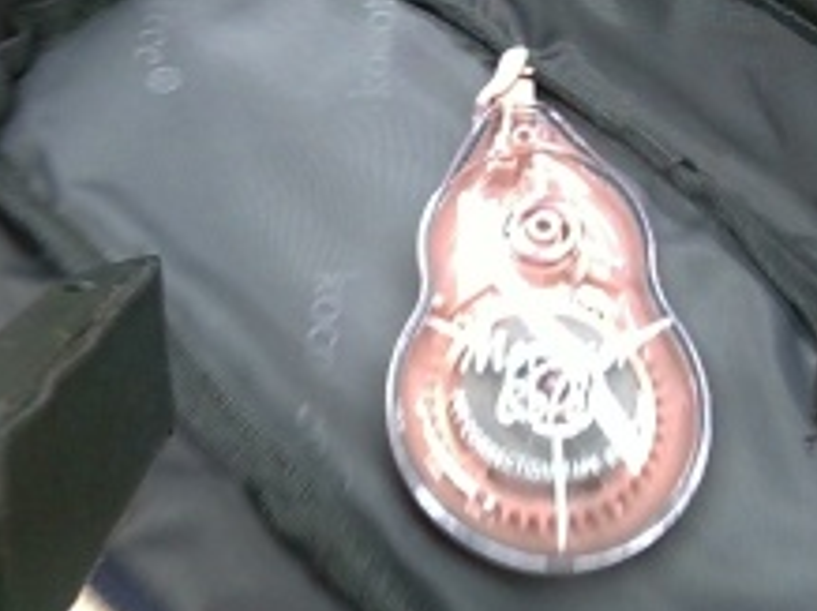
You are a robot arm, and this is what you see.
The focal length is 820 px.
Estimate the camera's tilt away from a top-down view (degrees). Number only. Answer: 20
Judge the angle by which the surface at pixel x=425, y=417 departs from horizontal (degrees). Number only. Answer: 0
